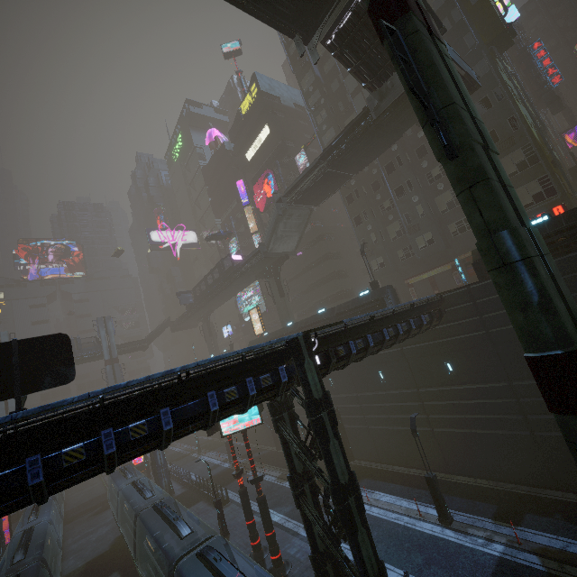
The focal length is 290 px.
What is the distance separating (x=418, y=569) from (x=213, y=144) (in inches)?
2888

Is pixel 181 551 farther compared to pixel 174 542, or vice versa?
pixel 174 542

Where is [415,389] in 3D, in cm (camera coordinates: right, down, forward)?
(948, 759, 2159)

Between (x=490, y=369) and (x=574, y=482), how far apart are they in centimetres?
651

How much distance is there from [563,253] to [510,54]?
39437mm

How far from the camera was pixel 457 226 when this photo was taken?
28484mm

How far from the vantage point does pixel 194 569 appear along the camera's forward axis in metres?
12.1

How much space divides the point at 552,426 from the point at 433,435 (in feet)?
23.6

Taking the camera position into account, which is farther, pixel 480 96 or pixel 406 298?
pixel 406 298

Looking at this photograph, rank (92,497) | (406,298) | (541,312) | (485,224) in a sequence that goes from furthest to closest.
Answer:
1. (92,497)
2. (406,298)
3. (485,224)
4. (541,312)

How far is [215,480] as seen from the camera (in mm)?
32812

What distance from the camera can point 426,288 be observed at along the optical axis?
1233 inches

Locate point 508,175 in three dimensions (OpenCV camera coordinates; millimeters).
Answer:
(19066, -9786, 24953)

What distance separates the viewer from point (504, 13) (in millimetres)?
23969

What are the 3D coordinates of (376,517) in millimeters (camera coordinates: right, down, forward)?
(5551, 14490, 18219)

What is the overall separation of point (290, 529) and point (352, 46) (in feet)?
102

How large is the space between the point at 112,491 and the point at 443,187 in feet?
152

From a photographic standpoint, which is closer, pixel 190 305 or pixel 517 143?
pixel 517 143

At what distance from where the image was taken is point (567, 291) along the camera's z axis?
6.36 metres

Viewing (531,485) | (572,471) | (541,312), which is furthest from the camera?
(531,485)

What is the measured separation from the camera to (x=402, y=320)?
1655 centimetres

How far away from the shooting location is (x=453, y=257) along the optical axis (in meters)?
28.9

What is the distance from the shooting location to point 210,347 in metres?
57.8
